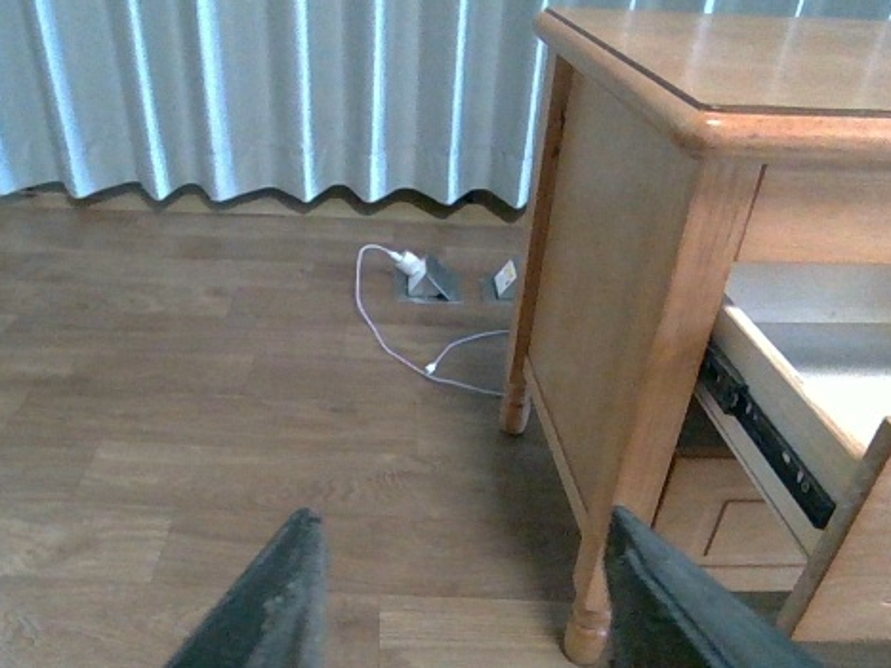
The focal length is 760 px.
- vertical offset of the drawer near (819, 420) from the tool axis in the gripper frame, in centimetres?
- Down 14.1 centimetres.
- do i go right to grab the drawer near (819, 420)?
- Yes
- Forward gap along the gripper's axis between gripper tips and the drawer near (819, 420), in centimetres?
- 25.4 centimetres.
